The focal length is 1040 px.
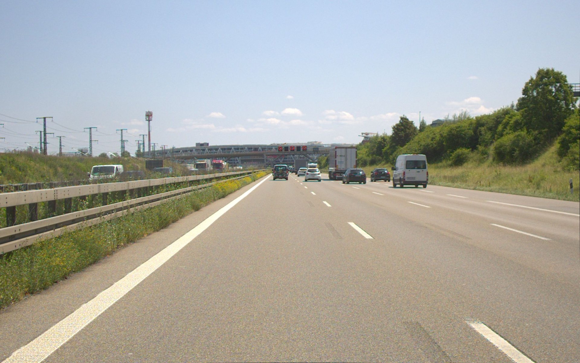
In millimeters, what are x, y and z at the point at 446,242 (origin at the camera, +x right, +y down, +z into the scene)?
(3138, 1274, 20569)

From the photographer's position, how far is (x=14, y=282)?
1153 centimetres

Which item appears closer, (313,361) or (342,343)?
(313,361)

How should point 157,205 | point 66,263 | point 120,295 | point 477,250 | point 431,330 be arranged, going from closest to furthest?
point 431,330
point 120,295
point 66,263
point 477,250
point 157,205

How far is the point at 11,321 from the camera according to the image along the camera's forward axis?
1011cm

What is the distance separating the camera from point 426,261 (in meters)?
16.8

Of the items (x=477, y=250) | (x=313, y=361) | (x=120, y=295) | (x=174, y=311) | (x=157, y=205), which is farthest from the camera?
(x=157, y=205)

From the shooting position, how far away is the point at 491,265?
15.9 metres

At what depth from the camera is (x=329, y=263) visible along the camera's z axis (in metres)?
16.4

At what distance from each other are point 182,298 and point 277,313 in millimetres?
1637

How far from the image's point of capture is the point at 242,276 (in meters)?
14.2

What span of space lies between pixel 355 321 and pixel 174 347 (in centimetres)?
220

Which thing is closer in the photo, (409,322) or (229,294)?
(409,322)

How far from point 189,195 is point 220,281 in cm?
1913

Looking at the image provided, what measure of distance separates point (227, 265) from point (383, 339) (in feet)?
22.5

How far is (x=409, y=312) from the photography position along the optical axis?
10787mm

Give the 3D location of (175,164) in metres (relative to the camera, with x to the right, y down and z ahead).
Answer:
(-3.71, -0.44, 34.02)

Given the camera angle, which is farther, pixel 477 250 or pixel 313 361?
pixel 477 250

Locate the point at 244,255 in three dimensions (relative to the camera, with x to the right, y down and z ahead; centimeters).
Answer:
(-74, 132, 1766)

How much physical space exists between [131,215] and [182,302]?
976 cm

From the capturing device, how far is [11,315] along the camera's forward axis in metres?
10.5

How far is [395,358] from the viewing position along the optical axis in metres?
8.28

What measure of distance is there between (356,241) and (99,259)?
6.92 m
